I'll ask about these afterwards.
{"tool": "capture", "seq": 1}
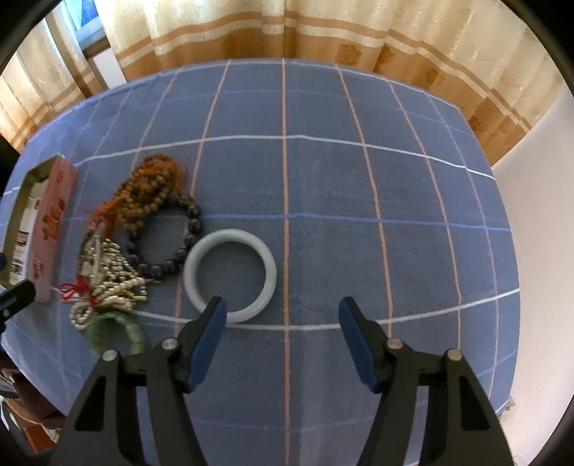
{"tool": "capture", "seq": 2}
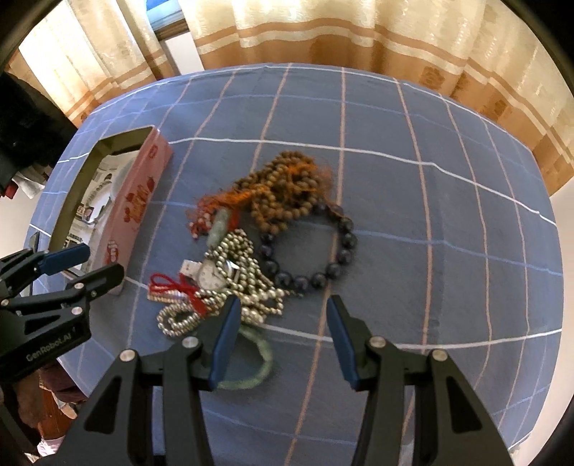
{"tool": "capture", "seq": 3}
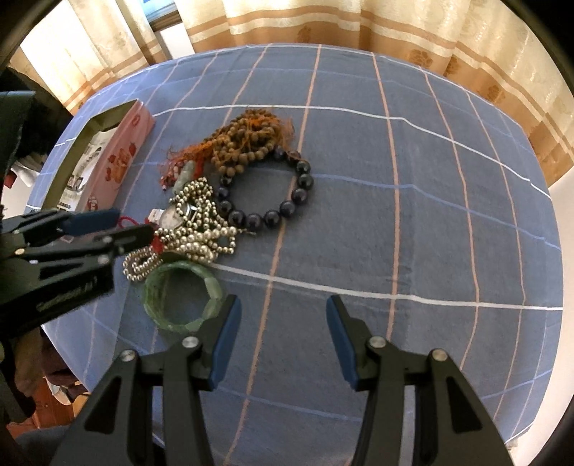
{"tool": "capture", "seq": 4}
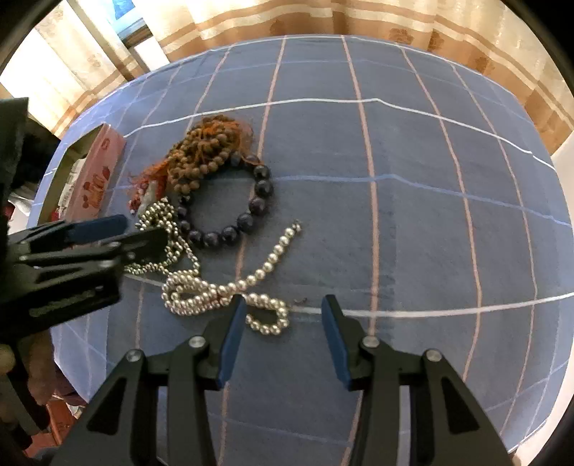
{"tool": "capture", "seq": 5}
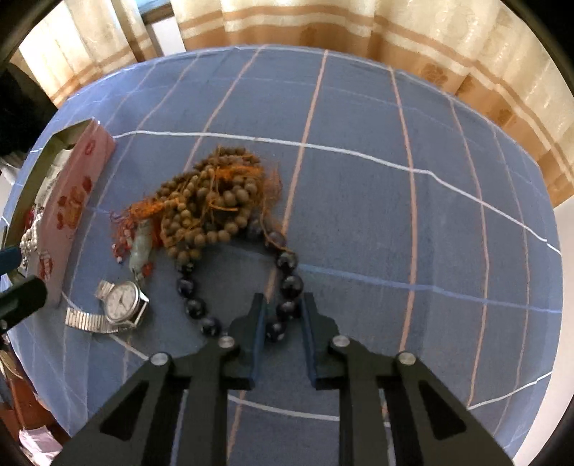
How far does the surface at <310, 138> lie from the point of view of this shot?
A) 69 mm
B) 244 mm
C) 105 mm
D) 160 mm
D
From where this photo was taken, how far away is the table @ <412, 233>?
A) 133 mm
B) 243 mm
A
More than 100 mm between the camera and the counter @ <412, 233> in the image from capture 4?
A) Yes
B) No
A
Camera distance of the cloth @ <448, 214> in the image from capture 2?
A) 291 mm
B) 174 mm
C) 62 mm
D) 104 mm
B
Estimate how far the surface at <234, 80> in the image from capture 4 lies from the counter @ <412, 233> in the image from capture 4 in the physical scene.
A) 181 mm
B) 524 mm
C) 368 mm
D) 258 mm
D
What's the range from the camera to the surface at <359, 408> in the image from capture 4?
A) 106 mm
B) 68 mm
A
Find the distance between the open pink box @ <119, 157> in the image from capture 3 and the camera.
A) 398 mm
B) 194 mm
B
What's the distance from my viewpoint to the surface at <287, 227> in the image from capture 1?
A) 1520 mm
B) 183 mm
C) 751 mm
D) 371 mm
B
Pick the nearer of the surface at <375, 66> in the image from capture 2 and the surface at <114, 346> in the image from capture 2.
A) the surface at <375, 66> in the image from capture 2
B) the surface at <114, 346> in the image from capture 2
B
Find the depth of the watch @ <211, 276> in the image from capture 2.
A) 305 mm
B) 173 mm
B
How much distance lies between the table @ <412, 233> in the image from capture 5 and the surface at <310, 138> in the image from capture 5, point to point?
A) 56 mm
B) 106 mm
B
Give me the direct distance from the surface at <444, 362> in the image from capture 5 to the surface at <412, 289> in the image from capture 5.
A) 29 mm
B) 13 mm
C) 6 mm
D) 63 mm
D
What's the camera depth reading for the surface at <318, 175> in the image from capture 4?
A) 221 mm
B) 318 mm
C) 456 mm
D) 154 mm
D
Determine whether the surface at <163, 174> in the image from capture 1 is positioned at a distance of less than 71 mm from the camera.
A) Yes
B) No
B
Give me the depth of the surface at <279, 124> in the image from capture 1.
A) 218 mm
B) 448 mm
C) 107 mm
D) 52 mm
A
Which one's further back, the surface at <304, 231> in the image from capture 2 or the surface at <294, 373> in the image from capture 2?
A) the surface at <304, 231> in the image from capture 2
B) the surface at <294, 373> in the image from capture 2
A
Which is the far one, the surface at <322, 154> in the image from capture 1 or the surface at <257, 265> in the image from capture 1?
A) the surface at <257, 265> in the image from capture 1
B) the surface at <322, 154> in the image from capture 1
B
